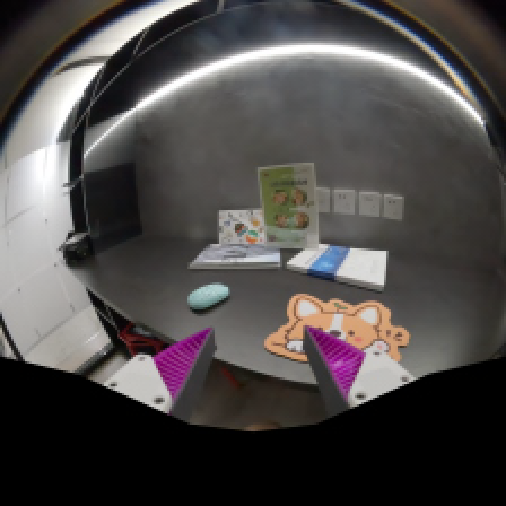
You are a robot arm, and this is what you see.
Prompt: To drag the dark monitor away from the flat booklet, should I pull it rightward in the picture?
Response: no

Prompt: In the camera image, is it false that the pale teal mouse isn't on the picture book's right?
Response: no

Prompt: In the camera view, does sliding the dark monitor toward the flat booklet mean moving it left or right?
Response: right

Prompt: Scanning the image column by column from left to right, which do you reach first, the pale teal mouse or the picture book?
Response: the pale teal mouse

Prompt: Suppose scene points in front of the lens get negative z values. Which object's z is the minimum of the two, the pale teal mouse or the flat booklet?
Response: the flat booklet

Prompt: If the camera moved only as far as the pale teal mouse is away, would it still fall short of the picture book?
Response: yes

